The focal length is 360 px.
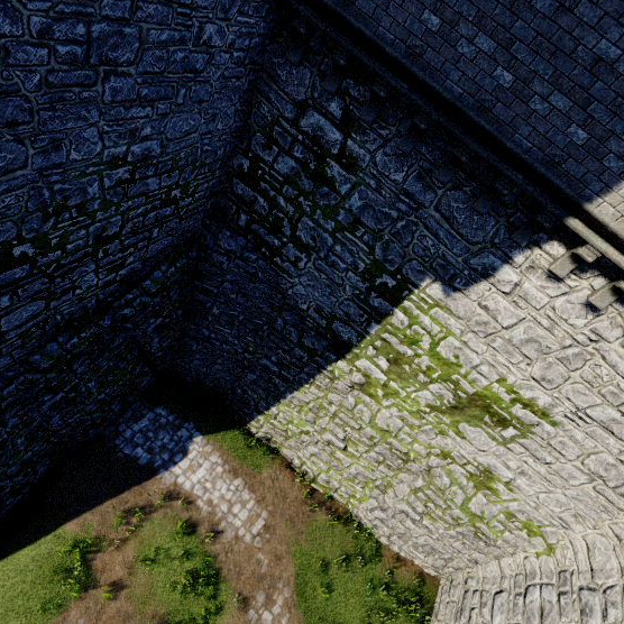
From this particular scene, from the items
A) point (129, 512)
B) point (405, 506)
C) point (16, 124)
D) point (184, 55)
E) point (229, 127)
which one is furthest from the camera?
point (405, 506)

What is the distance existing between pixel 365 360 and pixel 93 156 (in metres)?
8.61

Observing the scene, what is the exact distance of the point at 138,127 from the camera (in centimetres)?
637

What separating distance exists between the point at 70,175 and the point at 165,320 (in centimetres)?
635

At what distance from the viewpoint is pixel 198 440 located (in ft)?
45.0

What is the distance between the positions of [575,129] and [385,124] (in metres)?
3.36

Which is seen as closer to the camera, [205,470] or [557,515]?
[557,515]

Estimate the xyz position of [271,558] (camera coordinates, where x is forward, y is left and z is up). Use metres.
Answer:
(12.62, 1.40, -8.52)

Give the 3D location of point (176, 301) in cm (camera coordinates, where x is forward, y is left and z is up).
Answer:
(1173, 438, 36)

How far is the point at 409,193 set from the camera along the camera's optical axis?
7.93 meters

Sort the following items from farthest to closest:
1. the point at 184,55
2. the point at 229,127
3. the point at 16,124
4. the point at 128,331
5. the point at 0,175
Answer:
the point at 128,331, the point at 229,127, the point at 184,55, the point at 0,175, the point at 16,124

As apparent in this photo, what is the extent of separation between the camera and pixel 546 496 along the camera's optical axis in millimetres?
10769

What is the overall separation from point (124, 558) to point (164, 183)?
11.1m

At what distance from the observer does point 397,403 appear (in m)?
11.7

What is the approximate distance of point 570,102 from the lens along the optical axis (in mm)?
5499

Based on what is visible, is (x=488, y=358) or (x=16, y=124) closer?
(x=16, y=124)

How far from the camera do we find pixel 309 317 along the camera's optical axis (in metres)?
11.5

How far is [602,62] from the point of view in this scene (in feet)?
16.8

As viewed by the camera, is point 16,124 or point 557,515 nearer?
point 16,124

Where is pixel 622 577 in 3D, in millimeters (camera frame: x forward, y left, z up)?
(9578, -8300, -7077)

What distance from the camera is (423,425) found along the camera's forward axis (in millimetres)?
11661

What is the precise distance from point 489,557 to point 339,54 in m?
16.3

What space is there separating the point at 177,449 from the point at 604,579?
13572mm
